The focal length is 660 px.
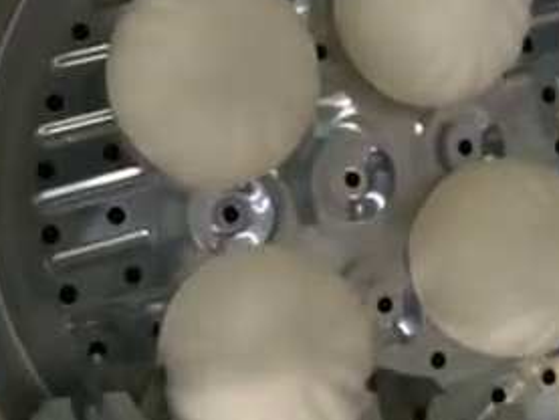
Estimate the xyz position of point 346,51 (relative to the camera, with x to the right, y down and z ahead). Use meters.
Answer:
(0.026, -0.062, 0.262)

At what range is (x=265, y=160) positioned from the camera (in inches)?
8.64

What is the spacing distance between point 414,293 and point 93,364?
127mm

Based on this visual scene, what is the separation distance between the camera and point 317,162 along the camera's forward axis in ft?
0.853

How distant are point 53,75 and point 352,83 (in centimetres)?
11.4

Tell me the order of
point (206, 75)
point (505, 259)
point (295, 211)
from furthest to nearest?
1. point (295, 211)
2. point (505, 259)
3. point (206, 75)

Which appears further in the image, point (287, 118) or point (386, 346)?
point (386, 346)

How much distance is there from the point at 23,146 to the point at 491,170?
17.2 cm

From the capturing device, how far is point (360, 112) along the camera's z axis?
0.264m

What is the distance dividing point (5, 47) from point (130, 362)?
0.119 meters

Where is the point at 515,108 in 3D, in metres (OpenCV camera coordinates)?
(0.097, -0.042, 0.279)

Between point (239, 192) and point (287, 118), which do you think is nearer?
point (287, 118)

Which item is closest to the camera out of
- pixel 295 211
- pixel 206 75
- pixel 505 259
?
pixel 206 75

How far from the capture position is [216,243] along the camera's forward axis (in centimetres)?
24.9

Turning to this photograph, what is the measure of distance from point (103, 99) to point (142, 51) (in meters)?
0.043

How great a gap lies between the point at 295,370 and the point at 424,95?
11.1 cm

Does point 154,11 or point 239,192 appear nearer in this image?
point 154,11

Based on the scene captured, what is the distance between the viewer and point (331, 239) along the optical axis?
261 millimetres

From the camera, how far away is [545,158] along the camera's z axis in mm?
281

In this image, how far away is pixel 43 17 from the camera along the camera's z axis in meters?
0.231

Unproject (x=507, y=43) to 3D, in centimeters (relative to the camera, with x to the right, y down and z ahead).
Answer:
(7.9, -5.8, 23.6)

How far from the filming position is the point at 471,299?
9.57 inches

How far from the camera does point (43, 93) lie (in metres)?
0.235
